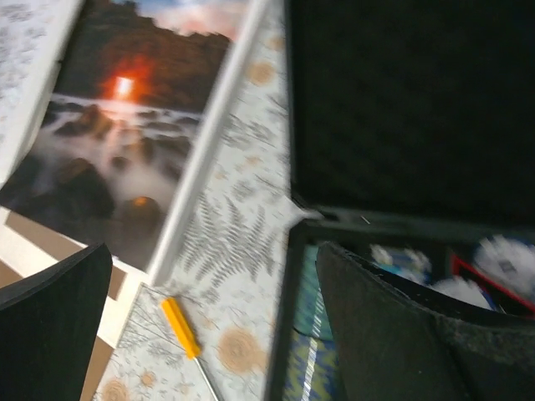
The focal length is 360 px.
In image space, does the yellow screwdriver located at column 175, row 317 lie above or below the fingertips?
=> Below
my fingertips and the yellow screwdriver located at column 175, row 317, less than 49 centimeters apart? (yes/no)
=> Yes
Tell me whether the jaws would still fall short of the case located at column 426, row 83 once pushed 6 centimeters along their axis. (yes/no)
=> Yes
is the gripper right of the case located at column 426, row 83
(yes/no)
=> No
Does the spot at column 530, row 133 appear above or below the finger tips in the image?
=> Above
